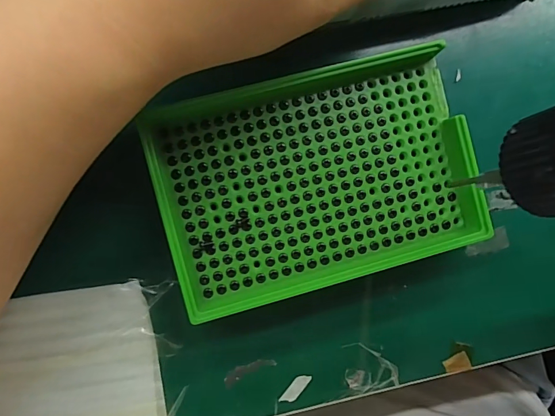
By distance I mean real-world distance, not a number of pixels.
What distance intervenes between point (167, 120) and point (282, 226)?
0.069 meters

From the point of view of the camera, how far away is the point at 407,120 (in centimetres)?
18.4

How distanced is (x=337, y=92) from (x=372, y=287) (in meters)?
0.096

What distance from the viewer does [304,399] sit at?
0.191 meters

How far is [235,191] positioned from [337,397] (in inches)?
4.39

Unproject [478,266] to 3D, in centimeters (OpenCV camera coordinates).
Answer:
(10.2, 3.0, 20.3)

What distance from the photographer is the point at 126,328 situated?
0.180 m

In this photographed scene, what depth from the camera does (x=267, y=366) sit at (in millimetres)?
190

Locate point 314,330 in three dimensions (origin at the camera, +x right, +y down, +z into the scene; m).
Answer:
(0.018, 0.060, 0.194)

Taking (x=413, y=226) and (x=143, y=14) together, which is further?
(x=413, y=226)

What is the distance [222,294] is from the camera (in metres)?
0.174

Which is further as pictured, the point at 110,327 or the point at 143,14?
the point at 110,327

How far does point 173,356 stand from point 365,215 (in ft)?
0.365

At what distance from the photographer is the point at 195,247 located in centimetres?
17.3

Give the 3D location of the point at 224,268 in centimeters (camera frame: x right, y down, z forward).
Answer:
(-2.4, 2.7, 17.4)

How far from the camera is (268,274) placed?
0.177 meters

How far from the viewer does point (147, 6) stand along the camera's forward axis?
10.8 cm

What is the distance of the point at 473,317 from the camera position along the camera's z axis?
203 millimetres

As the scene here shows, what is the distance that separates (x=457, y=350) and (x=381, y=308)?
45 mm

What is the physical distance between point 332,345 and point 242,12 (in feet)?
0.498
